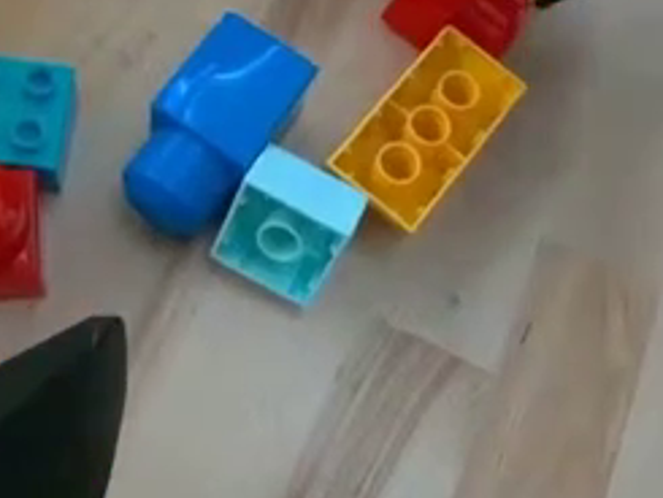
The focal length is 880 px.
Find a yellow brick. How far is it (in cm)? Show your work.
Location: (412, 147)
Edges: (388, 92), (467, 161)
Size in pixels = sqrt((467 - 388)**2 + (161 - 92)**2) = 105 px
Actual size ~ 3.2 cm
Distance = focal length * actual size / size in pixels = 880 * 3.2 / 105 = 26.8 cm
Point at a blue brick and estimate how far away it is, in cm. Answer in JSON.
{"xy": [9, 120], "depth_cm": 23.7}
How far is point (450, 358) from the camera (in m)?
0.260
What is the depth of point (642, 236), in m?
0.287
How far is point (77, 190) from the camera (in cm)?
25.5
